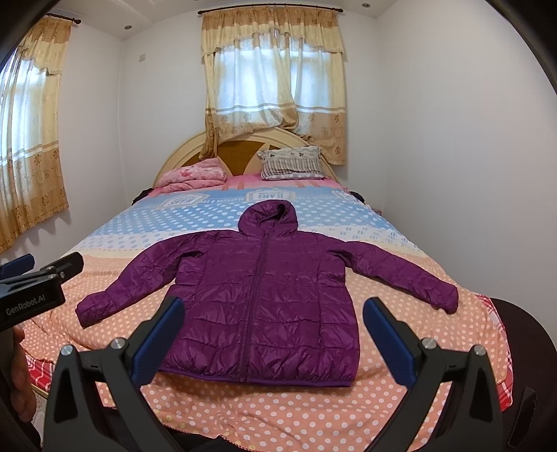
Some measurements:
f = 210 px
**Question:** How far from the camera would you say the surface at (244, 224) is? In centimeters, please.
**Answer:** Somewhere near 82.9cm.

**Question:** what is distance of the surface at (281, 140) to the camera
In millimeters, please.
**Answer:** 1943mm, roughly.

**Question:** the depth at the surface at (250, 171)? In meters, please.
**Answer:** It's 2.069m away.

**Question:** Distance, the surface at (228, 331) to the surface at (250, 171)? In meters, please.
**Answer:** 1.884m

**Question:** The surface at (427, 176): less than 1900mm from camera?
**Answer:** Yes

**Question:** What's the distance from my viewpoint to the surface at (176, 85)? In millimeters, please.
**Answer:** Estimated at 1693mm.

